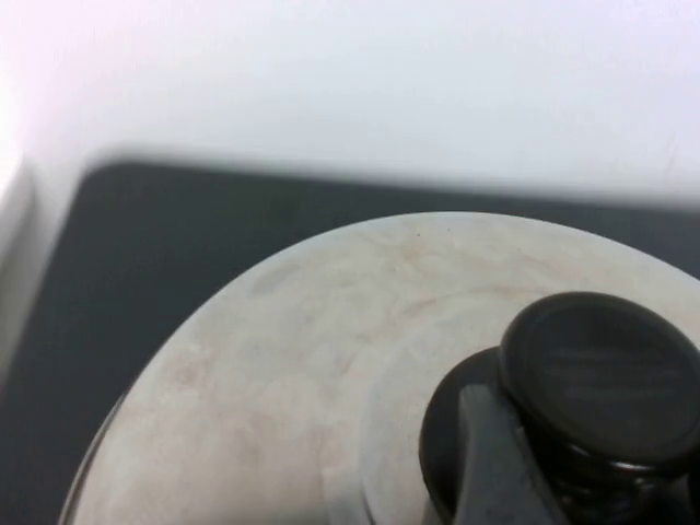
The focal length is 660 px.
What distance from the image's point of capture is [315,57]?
48.9 cm

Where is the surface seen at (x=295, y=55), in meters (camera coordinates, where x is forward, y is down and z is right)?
(0.487, -0.159, -0.037)

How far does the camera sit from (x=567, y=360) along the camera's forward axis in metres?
0.124

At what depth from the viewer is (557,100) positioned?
523mm

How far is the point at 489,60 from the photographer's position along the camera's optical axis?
0.499 meters

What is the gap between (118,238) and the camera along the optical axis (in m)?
0.452

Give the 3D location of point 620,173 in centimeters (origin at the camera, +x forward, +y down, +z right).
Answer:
(57.3, -8.4, 23.6)

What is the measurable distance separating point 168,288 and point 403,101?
233 millimetres

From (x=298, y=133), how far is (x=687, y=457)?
0.452m

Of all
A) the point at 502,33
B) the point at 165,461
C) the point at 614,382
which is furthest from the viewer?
the point at 502,33

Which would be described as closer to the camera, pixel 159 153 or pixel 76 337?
pixel 76 337

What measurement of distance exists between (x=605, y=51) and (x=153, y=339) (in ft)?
1.266

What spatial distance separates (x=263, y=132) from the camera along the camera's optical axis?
0.527 m

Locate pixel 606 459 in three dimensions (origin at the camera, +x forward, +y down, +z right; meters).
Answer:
(0.110, 0.031, 0.043)

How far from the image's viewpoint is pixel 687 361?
0.123 m

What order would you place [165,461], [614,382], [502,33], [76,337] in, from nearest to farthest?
1. [614,382]
2. [165,461]
3. [76,337]
4. [502,33]

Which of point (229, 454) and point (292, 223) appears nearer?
point (229, 454)

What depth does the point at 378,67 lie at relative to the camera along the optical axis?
49.7 centimetres

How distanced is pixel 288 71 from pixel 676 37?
291 millimetres

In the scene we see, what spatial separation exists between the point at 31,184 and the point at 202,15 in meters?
0.203

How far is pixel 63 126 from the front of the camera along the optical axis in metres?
0.515

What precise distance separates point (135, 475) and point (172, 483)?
0.034 ft

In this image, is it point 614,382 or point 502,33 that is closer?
point 614,382
